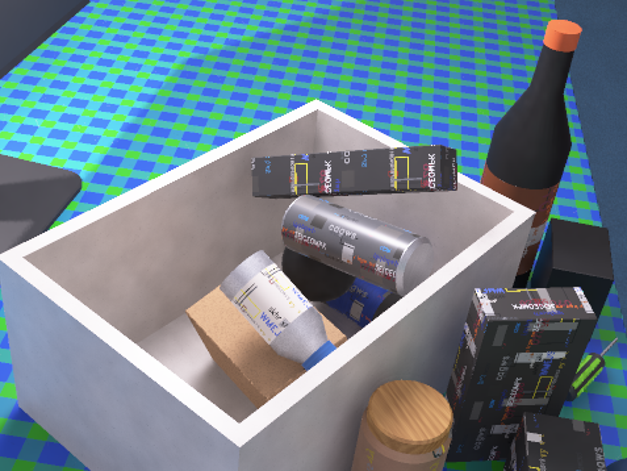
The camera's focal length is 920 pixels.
| sensor-to-can at column 358, row 244 distance | 77.0 cm |
| range to the jar at column 398, row 461 | 66.7 cm |
| more remote of the surface at column 262, row 228 and the surface at column 579, row 437 | the surface at column 262, row 228 |
